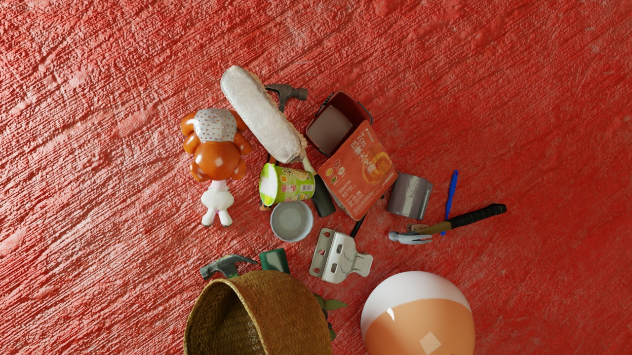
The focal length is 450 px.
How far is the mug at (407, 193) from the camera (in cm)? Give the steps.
Opposite edges: (416, 175), (404, 216)
Actual size across the line of sight ≈ 11.0 cm
Apparent size = √((416 - 404)² + (216 - 175)²) = 43 px
Depth = focal length · actual size / apparent size = 450 · 11.0 / 43 = 115.1 cm
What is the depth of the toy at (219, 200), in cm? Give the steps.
Opposite edges: (223, 179), (223, 226)
Actual size across the line of sight ≈ 11.1 cm
Apparent size = 226 - 179 = 47 px
Depth = focal length · actual size / apparent size = 450 · 11.1 / 47 = 106.3 cm
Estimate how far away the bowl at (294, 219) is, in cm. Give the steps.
Opposite edges: (270, 221), (313, 221)
Actual size across the line of sight ≈ 10.6 cm
Apparent size = 313 - 270 = 43 px
Depth = focal length · actual size / apparent size = 450 · 10.6 / 43 = 110.9 cm
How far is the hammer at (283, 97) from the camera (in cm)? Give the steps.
Opposite edges: (277, 83), (270, 210)
Actual size across the line of sight ≈ 31.0 cm
Apparent size = √((277 - 270)² + (210 - 83)²) = 127 px
Depth = focal length · actual size / apparent size = 450 · 31.0 / 127 = 109.8 cm
